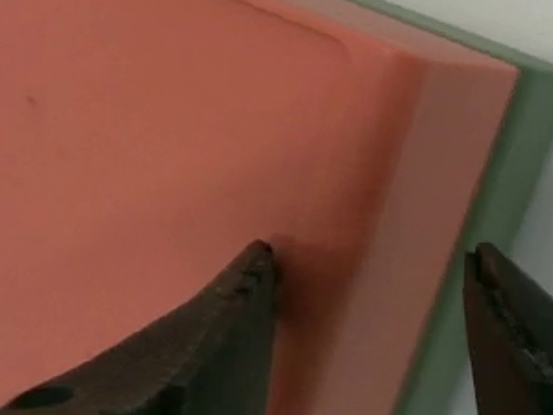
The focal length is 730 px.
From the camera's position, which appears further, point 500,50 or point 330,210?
point 500,50

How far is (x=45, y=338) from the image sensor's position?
0.669 ft

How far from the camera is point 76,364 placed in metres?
0.199

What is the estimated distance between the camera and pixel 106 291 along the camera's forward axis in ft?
0.618

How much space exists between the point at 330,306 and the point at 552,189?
0.144 metres

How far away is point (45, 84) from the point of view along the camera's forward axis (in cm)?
18.8

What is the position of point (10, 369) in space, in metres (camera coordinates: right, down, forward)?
(-0.072, 0.044, 0.214)

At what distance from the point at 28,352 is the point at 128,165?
6.6cm

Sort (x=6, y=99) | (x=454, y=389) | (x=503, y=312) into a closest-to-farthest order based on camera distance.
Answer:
(x=503, y=312) → (x=6, y=99) → (x=454, y=389)

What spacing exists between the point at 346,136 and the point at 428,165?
0.075 ft

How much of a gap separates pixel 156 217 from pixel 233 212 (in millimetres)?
23

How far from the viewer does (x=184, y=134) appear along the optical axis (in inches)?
6.48

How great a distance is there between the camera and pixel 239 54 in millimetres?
152

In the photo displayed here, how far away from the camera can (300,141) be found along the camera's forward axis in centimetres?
14.7

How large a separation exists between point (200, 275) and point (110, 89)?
0.049m

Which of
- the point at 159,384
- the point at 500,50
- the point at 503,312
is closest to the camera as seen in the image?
the point at 159,384

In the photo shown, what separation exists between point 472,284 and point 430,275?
0.049 metres

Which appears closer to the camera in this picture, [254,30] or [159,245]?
[254,30]

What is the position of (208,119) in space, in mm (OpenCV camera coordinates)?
(-14, -19, 160)

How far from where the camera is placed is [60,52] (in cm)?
18.4

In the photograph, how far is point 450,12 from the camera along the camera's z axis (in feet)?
0.887

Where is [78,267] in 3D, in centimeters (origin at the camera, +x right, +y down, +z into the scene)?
(-4.9, 1.5, 19.3)

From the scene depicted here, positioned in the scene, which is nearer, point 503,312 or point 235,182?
point 503,312
